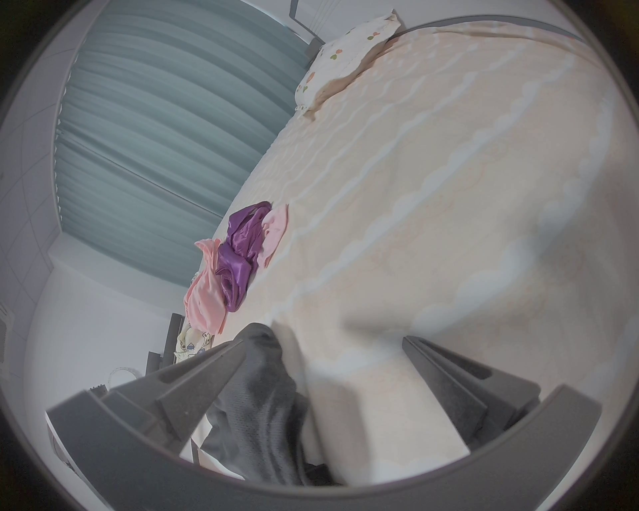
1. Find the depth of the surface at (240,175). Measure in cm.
138.6 centimeters.
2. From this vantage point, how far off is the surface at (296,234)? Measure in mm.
223 millimeters.
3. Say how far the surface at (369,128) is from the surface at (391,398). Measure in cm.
27.7 centimeters.
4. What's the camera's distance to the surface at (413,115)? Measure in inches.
5.6 inches.
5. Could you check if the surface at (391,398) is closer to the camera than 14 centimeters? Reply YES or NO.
YES.
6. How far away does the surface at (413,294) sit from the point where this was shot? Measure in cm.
9.3 centimeters.
